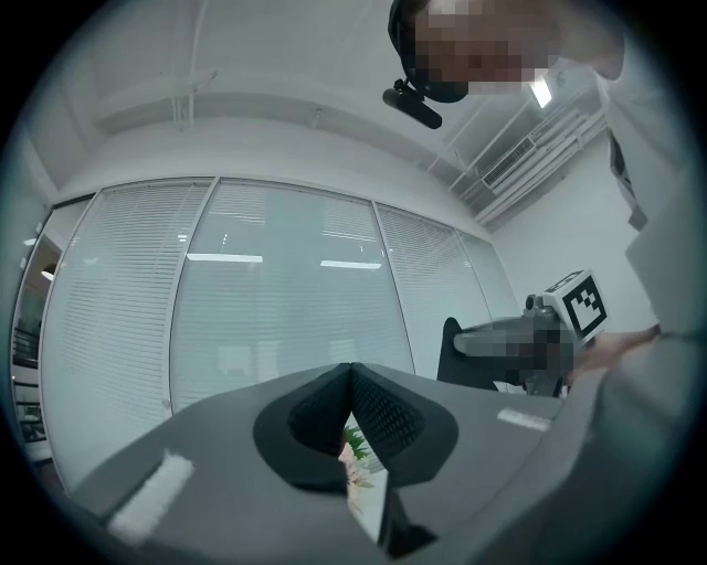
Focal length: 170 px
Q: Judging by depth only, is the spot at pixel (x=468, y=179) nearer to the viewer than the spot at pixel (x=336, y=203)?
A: No
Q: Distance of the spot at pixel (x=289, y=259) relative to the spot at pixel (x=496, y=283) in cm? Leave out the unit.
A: 222.2
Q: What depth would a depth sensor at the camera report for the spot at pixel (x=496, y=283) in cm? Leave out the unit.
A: 165.1
